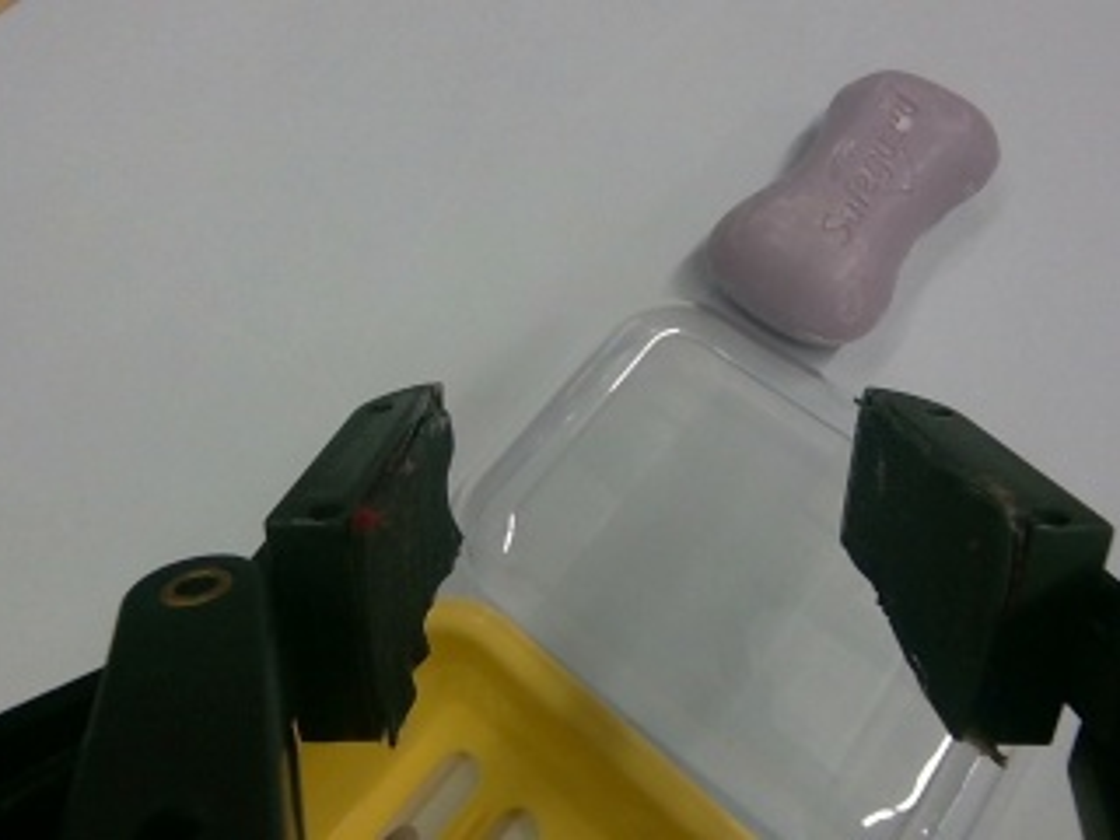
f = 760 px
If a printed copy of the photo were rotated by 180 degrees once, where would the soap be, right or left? left
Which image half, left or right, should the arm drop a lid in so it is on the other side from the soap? left
